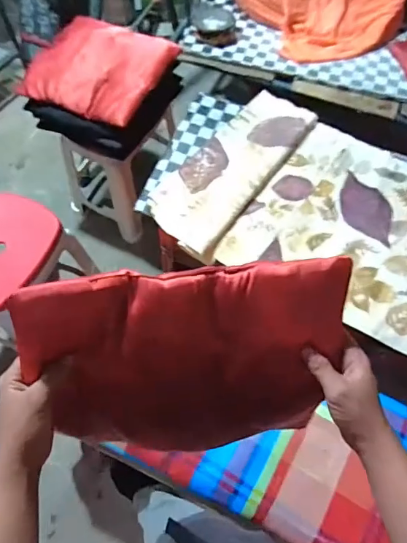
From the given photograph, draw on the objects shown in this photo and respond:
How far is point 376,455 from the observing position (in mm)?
432

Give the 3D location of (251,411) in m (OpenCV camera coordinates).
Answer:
(0.058, 0.174, 0.521)

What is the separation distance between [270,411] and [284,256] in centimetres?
60.4

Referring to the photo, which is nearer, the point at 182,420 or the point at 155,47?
the point at 182,420

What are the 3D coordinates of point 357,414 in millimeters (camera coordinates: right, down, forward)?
(156, 147, 440)

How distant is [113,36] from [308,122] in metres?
0.590

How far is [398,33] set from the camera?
1.558 m

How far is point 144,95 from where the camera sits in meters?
1.138

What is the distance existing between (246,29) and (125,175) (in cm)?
66.3

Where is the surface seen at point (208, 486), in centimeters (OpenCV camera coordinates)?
(0.9, 46.6, 89.9)

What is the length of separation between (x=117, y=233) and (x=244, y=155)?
2.277ft

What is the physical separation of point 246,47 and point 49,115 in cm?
72.8

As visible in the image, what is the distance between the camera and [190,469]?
929 mm

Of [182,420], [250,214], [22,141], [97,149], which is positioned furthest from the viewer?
[22,141]

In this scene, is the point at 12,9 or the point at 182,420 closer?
the point at 182,420

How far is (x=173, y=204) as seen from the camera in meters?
1.099

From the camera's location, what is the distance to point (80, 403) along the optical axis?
18.44 inches

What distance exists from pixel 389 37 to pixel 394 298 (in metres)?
0.956

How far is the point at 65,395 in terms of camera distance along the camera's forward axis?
0.455 metres

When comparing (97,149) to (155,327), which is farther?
(97,149)

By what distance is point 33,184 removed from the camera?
1.666 m

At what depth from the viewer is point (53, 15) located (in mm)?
1802

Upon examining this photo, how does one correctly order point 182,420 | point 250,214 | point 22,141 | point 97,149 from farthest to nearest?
point 22,141 > point 97,149 > point 250,214 > point 182,420
